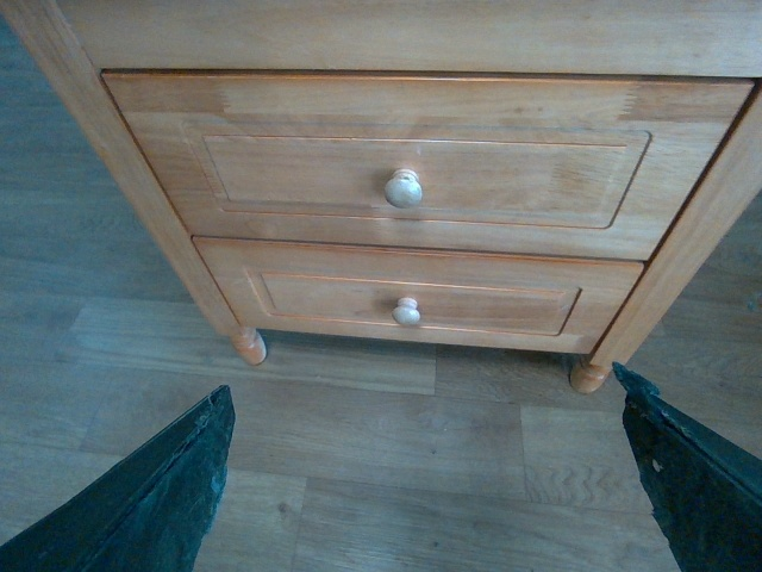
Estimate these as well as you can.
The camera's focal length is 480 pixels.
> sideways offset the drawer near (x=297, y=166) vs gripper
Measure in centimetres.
left 6.7 cm
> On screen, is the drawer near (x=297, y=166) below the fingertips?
no
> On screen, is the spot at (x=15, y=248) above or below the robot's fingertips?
above
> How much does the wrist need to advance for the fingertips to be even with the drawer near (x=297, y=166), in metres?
0.248 m
